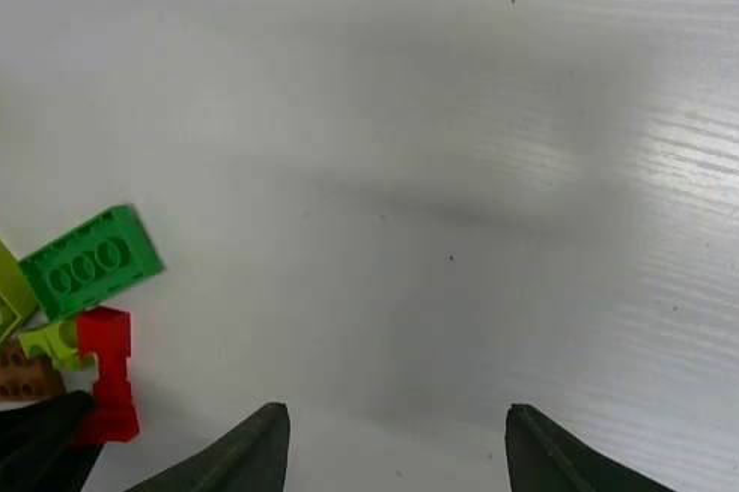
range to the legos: 0.252 m.
